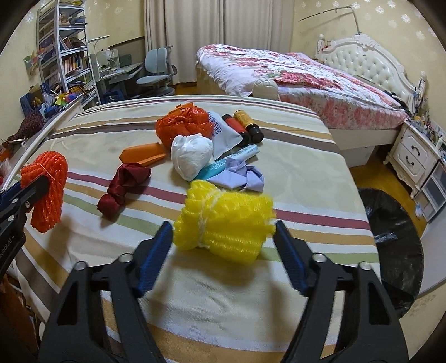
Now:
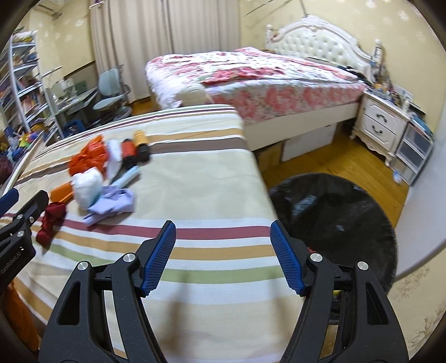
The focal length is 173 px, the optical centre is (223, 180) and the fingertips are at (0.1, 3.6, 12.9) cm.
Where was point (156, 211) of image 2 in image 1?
[287, 196]
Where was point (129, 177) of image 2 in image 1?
[249, 155]
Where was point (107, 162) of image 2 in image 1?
[215, 133]
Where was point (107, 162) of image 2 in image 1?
[215, 132]
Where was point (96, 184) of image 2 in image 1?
[210, 152]
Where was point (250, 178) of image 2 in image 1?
[351, 181]
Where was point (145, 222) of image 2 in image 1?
[280, 205]
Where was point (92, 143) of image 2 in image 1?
[193, 108]
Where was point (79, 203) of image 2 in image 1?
[180, 170]
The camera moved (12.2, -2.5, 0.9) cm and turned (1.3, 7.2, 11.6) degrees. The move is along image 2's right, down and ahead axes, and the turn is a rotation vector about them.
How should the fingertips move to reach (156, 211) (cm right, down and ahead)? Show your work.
Same point in image 1: (287, 196)
Lens distortion: too large to triangulate
Estimated depth: about 17.5 cm
Right of the camera: about -7.3 cm
Down from the camera: about 3.5 cm
Offset = (right, down, depth) - fingertips = (-7.3, 3.5, 17.5) - (0.1, 3.6, 12.9) = (-7.4, -0.1, 4.6) cm
Would the fingertips close on that exact spot? no
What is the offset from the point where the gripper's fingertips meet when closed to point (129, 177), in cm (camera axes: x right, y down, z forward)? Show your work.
Same point in image 1: (249, 155)
Lens distortion: too large to triangulate
Estimated depth: about 20.2 cm
Right of the camera: about -12.4 cm
Down from the camera: about -0.3 cm
Offset = (right, down, depth) - fingertips = (-12.4, -0.3, 20.2) - (0.1, 3.6, 12.9) = (-12.5, -3.9, 7.3) cm
Would the fingertips close on that exact spot? no
